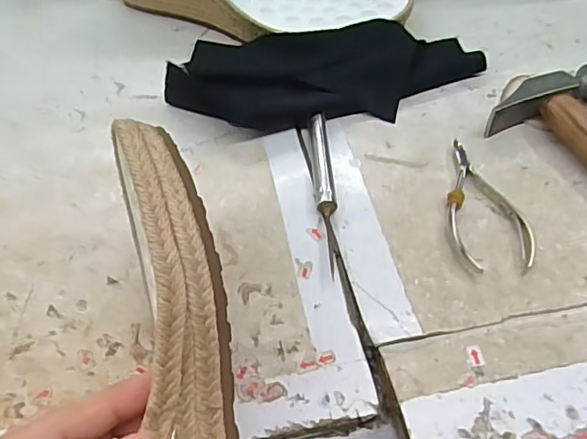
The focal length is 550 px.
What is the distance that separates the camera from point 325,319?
0.30m

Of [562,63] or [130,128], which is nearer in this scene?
[130,128]

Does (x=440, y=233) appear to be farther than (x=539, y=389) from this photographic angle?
Yes

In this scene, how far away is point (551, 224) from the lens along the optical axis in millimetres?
332

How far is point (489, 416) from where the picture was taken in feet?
0.86

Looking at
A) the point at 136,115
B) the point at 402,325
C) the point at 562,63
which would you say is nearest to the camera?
the point at 402,325

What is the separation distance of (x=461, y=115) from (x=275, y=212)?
161 mm

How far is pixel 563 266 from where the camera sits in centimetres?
31.2

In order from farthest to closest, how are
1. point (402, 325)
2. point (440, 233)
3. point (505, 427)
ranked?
point (440, 233) → point (402, 325) → point (505, 427)

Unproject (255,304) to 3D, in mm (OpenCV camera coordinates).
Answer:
(-21, 46, 299)

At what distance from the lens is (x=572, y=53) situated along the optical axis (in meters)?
0.44

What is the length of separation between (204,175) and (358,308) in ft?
0.43

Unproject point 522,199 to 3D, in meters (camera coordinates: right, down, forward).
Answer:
(0.143, -0.012, 0.344)

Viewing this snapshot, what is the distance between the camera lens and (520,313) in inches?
11.54

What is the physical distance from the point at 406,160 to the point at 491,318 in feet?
0.40

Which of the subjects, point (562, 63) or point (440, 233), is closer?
point (440, 233)

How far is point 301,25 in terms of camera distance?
16.86 inches

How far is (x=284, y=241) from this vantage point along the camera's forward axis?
0.32 m

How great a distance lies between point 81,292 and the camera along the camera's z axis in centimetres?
29.8

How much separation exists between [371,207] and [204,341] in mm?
167

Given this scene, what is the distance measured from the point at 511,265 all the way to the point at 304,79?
19.0 cm

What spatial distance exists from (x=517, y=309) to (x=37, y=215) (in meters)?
0.28

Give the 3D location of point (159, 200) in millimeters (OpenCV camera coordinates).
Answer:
(-51, -7, 210)
